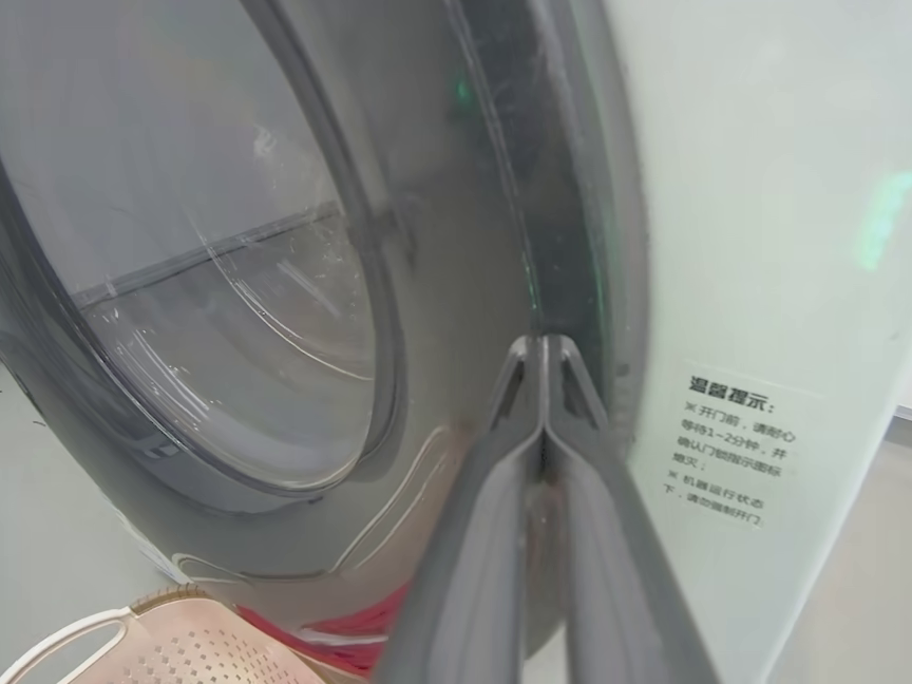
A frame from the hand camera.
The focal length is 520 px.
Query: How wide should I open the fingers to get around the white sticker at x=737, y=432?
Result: Roughly 4.0 cm.
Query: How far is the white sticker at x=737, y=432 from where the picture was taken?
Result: Roughly 14.5 cm.
